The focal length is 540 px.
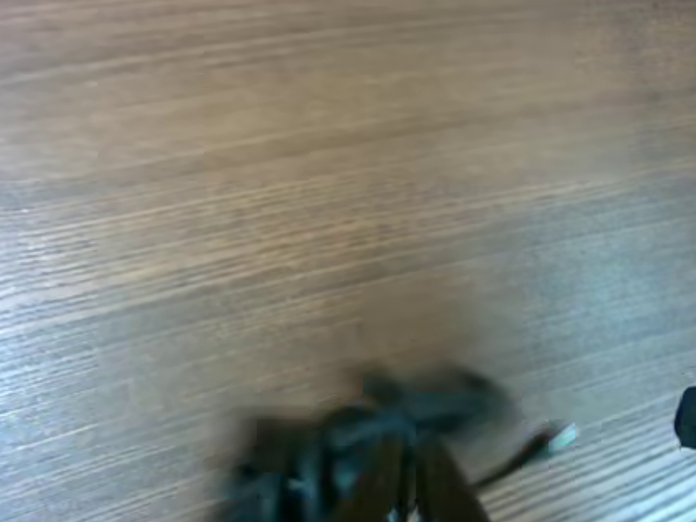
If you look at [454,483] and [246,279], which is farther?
[246,279]

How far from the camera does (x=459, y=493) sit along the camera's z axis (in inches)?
2.65

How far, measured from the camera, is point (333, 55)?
274 millimetres

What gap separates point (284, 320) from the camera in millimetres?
255

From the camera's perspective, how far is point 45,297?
243 mm

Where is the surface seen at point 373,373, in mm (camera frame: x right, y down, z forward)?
(13, 54, 259)

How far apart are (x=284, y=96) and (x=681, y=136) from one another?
23.3 centimetres

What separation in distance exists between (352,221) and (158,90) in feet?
0.349

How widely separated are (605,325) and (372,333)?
13.1 cm

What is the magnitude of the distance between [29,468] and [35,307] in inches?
2.58

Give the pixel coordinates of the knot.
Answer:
(367, 449)

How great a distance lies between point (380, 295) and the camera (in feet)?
0.864

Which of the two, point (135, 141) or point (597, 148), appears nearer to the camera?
point (135, 141)

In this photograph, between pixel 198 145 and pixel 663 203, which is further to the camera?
pixel 663 203

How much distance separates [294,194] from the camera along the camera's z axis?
0.263 metres

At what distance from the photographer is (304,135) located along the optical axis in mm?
267

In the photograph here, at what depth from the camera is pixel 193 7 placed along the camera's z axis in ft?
0.873

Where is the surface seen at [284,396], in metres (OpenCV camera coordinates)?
(-0.029, 0.062, 0.252)
